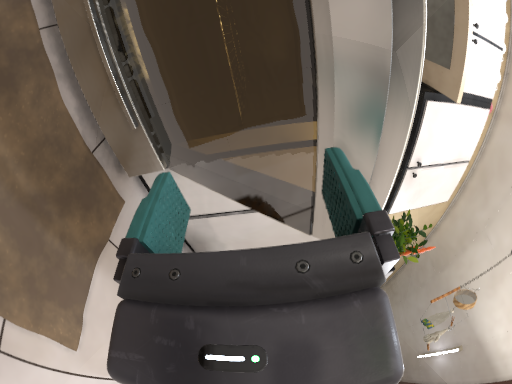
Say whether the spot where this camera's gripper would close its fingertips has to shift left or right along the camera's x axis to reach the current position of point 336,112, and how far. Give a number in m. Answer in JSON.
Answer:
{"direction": "right", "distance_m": 0.059}

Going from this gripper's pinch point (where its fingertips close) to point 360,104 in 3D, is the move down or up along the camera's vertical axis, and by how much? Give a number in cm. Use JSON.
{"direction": "up", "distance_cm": 4.9}

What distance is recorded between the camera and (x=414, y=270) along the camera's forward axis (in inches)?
108.25

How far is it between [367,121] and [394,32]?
8.4cm

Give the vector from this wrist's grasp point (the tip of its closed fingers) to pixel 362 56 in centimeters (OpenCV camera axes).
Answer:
(6.4, -6.9, -4.3)

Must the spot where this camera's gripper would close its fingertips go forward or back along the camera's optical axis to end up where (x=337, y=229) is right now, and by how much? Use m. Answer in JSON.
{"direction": "back", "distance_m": 0.025}

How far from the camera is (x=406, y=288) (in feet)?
9.69

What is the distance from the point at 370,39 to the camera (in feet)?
0.25

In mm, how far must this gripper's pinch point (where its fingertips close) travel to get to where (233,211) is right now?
743

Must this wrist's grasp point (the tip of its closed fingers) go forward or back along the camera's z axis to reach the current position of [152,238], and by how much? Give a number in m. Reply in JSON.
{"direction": "back", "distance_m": 0.037}

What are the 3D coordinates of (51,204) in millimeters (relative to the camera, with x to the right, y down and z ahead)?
(-480, 29, 317)

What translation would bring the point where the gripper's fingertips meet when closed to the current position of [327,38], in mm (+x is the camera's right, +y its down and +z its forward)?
(66, -125, 5)

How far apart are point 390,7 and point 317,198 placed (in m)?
0.25

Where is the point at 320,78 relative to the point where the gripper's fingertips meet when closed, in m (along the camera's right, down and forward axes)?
(0.065, -0.101, 0.037)

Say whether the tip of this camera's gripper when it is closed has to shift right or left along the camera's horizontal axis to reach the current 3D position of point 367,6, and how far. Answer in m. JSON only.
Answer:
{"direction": "right", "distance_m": 0.061}

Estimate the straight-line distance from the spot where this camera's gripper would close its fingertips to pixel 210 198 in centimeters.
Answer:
67.1

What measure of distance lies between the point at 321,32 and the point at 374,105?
91 millimetres

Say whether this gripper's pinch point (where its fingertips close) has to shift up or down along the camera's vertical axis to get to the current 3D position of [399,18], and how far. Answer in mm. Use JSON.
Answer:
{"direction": "up", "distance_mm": 123}

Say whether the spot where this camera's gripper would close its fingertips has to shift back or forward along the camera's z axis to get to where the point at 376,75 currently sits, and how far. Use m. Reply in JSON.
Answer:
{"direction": "back", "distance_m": 0.040}

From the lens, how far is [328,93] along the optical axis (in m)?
0.17
